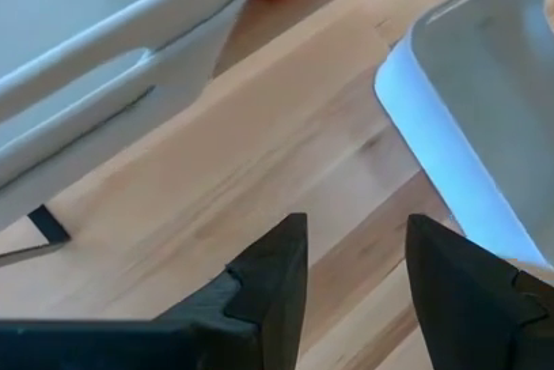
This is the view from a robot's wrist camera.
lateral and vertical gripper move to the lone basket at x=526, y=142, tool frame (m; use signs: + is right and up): [0.16, -0.06]
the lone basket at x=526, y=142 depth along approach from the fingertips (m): 0.27
